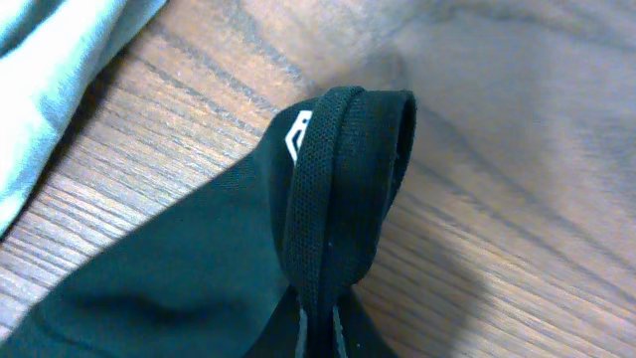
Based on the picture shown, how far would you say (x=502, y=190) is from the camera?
0.437 ft

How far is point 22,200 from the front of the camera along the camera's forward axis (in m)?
0.122

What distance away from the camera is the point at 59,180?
13.2 centimetres

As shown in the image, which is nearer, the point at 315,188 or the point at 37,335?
the point at 315,188

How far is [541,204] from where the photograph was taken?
13.3 cm

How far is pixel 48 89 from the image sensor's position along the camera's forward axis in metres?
0.106

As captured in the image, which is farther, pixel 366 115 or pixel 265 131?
pixel 265 131

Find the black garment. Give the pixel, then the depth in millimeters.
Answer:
(189, 288), 133 millimeters

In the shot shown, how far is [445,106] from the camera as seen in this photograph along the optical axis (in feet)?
0.433

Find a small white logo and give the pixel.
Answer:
[296,134]

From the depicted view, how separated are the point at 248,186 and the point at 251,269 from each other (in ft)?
0.111

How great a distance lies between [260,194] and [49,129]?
77mm

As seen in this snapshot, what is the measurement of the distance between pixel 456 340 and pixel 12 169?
7.12 inches

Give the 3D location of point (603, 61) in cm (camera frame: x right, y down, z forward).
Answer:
(11.6, -4.9, 13.1)

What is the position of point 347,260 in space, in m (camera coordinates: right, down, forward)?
(0.007, 0.021, 0.084)

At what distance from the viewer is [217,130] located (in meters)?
0.132

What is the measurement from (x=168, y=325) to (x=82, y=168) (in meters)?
0.074

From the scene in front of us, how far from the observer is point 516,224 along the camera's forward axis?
0.134 metres

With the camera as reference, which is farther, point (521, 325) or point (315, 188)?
point (521, 325)
